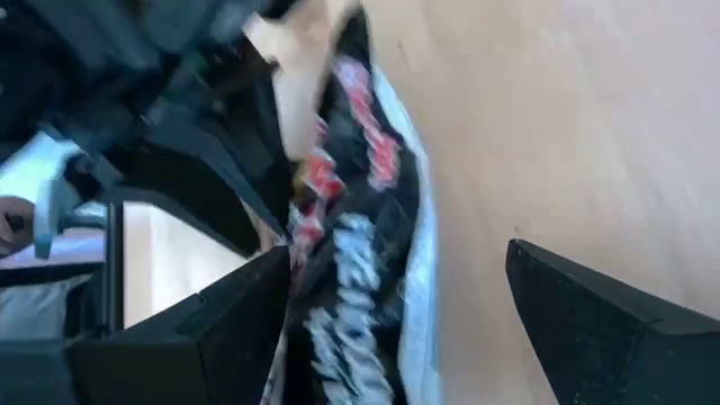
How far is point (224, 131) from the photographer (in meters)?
0.141

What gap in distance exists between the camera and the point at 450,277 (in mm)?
134

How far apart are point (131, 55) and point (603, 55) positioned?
157 millimetres

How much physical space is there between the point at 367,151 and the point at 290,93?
99 mm

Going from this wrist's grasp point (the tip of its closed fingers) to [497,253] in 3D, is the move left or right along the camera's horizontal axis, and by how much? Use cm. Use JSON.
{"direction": "right", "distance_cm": 3.7}

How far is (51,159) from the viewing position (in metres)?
0.174

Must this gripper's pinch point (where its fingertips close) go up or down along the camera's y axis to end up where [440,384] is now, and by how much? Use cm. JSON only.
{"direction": "down", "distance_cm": 4.7}

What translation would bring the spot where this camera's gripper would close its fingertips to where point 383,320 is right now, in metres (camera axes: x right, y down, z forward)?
(-0.003, 0.016, -0.001)

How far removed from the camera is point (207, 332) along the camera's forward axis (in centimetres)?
6.2

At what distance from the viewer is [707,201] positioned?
97 mm

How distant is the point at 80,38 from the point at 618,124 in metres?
0.176

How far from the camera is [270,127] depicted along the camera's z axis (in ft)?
0.498

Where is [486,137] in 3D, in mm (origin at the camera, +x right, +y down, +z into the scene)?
(47, -24, 134)

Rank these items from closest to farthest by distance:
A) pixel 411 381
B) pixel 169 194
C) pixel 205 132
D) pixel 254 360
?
pixel 254 360
pixel 411 381
pixel 205 132
pixel 169 194

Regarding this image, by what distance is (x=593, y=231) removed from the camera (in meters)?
0.111

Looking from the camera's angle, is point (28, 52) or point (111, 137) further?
point (111, 137)

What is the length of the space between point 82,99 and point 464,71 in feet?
0.487

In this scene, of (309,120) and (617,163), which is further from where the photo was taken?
(309,120)

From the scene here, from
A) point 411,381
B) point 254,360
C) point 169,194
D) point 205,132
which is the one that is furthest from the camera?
point 169,194

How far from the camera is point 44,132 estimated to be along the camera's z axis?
14.2cm

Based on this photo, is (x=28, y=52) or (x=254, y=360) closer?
(x=254, y=360)

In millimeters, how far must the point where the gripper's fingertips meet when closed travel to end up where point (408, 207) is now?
18

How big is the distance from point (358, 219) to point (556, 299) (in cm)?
5.8

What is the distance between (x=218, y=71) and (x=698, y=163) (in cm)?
15.2

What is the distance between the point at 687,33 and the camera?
4.11 inches

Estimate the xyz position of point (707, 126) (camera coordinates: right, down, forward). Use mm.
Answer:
(95, -21, 99)

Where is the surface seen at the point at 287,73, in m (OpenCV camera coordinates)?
(-0.039, -0.072, 0.203)
